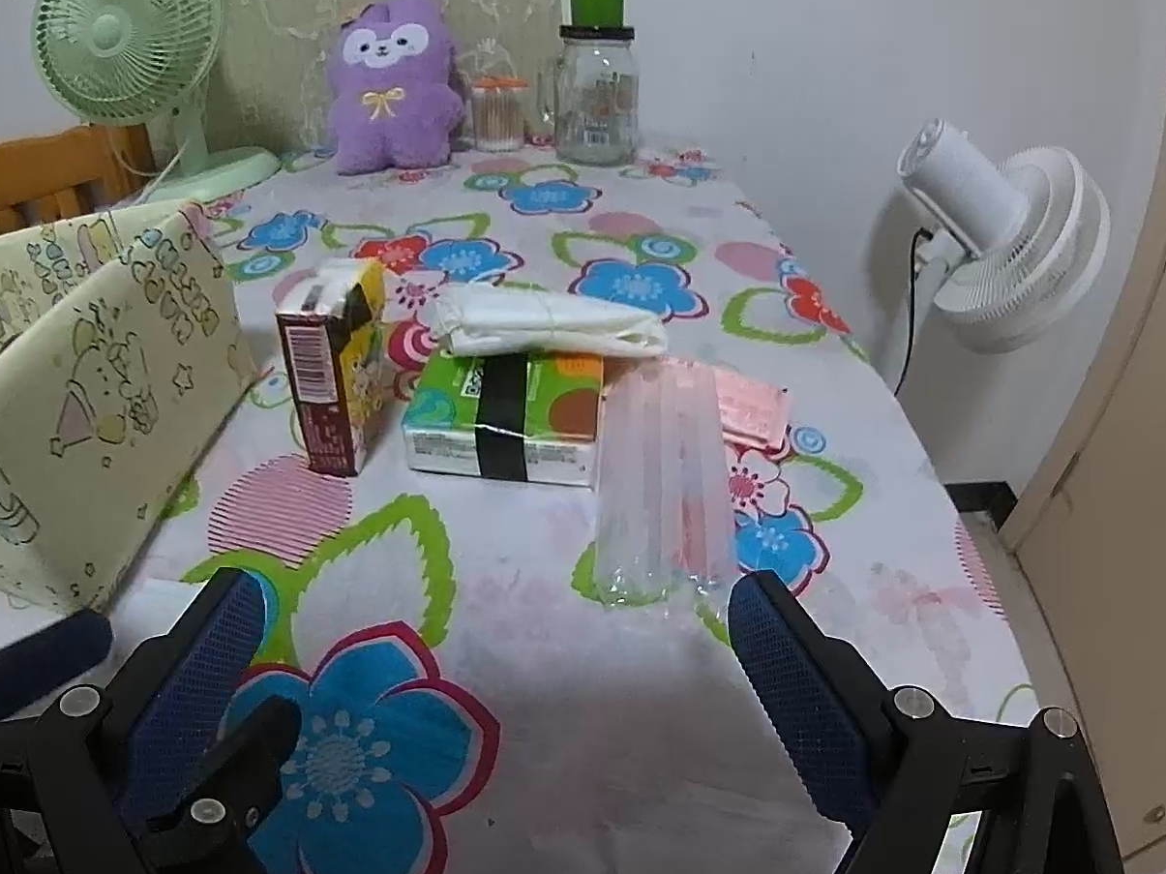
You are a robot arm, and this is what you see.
Operator: The purple plush or the white cloth at (475, 316): which is more compact in the real world?
Robot: the white cloth
Operator: I'm trying to figure out the layout here. Is the yellow cartoon-print fabric basket at (17, 421) on the left or the right of the purple plush in the photo?
Robot: left
Operator: Direction check: does moving the yellow cartoon-print fabric basket at (17, 421) to the white cloth at (475, 316) mean going left or right in the image?
Robot: right
Operator: Looking at the picture, would you say the purple plush is left or right of the green fan?
Robot: right
Operator: Assuming the white cloth at (475, 316) stays put, should the purple plush be carried down or up in the picture to reach it?
Robot: down
Operator: Is the white cloth at (475, 316) down or up from the green fan, going by the image?
Robot: down
